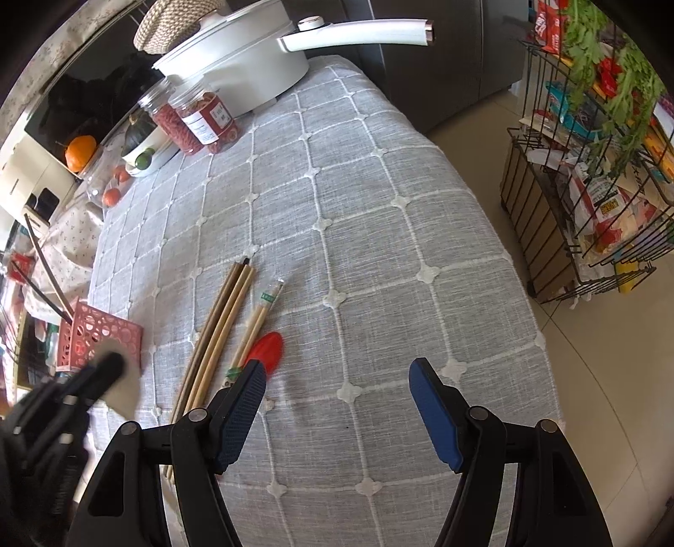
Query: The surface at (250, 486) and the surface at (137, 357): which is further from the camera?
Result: The surface at (137, 357)
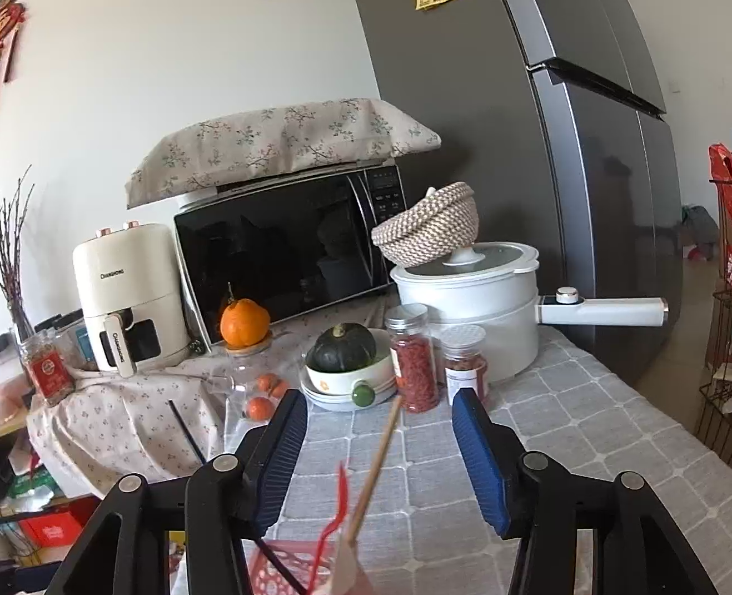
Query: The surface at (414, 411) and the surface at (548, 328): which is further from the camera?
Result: The surface at (548, 328)
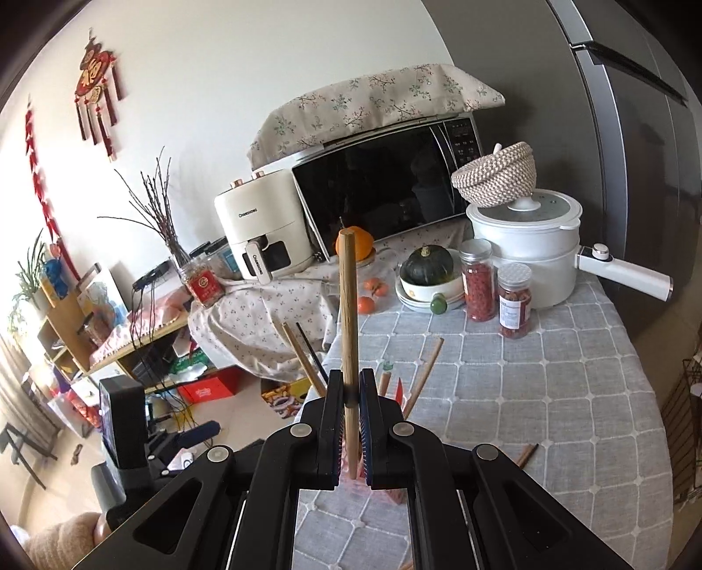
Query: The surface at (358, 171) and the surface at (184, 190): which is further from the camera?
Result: The surface at (184, 190)
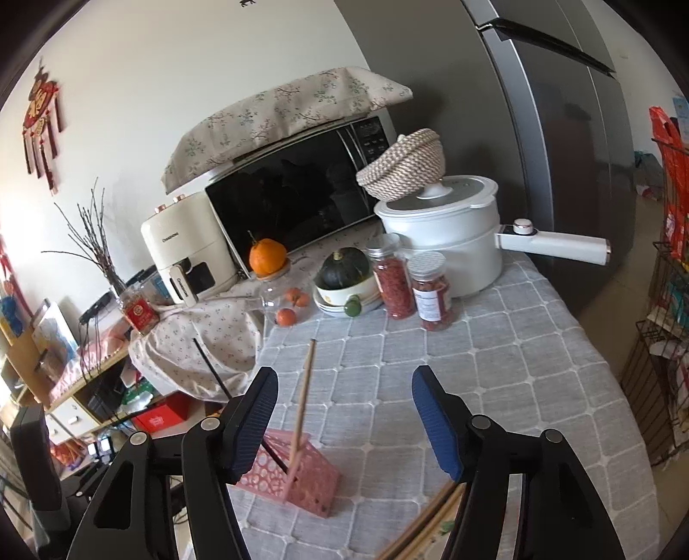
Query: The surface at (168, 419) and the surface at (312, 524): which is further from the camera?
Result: The surface at (168, 419)
